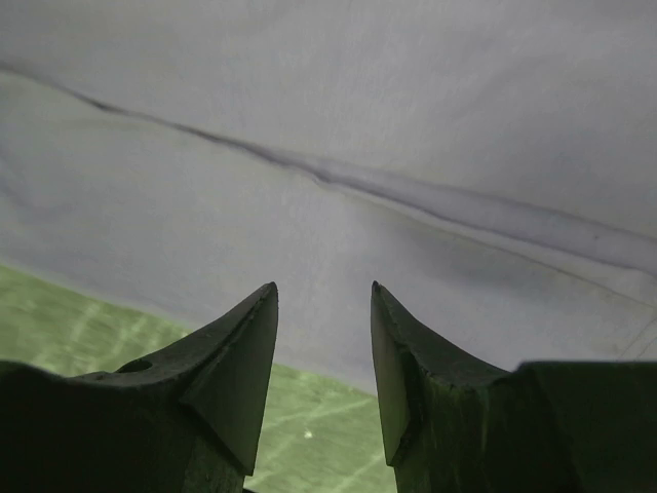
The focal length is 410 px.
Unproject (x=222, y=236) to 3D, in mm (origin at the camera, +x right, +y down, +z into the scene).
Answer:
(-64, -4, 227)

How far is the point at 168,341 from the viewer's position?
0.857 ft

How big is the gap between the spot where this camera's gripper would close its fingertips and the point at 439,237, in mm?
85

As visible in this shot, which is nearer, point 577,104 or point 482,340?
point 577,104

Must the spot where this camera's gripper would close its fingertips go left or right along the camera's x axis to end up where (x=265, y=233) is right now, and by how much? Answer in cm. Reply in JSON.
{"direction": "left", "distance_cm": 3.4}

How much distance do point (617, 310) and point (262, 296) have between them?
0.186 metres

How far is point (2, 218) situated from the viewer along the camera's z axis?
248 mm

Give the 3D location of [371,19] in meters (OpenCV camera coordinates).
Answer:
(0.015, -0.099, 0.177)

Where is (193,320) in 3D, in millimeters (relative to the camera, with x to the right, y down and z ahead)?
(-90, 48, 252)

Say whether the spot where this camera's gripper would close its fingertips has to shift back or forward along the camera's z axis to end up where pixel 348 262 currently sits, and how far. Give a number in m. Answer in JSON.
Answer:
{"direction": "forward", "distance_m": 0.071}

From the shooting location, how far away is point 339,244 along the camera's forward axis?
0.217m

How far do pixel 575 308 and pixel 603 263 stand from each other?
0.027 m

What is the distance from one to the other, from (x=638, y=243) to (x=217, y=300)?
226 millimetres

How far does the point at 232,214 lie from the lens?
22.1 cm

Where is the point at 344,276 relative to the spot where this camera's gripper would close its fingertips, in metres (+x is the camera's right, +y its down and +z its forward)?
(0.010, -0.001, 0.074)

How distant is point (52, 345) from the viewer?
280 mm

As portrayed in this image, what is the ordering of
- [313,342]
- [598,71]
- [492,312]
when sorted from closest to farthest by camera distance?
[598,71] < [492,312] < [313,342]

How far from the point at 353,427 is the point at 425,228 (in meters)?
0.143

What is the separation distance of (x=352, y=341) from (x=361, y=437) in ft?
0.242

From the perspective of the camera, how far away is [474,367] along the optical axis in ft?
0.247

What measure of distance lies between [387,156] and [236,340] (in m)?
0.131

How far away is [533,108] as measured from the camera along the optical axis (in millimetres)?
179

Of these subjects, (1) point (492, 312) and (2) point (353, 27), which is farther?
(1) point (492, 312)

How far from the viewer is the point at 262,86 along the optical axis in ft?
0.634

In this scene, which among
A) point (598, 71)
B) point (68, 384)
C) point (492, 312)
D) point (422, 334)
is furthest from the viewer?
point (492, 312)

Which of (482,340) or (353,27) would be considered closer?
(353,27)

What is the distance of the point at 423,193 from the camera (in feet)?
0.658
